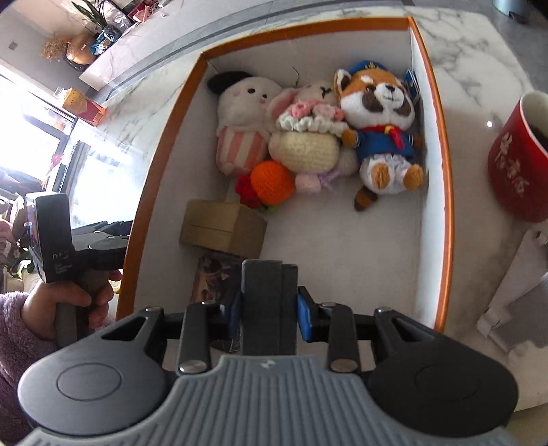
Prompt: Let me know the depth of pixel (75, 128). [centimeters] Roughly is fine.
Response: 197 cm

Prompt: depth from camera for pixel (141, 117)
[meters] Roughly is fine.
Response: 0.45 m

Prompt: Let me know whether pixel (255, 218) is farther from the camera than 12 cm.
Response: Yes

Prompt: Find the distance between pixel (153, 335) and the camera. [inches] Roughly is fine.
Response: 3 in

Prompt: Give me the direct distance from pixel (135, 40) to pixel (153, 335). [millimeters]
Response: 2289 mm

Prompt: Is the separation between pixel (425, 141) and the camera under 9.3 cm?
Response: No

